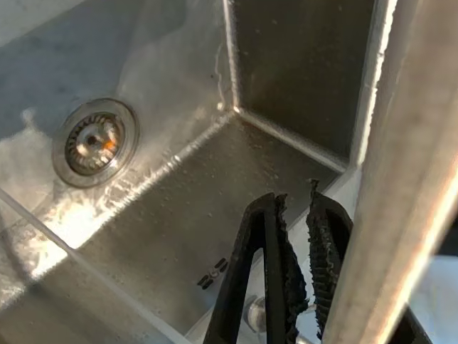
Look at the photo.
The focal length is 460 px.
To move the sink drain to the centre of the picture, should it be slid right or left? Right
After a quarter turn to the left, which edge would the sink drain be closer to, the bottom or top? Bottom
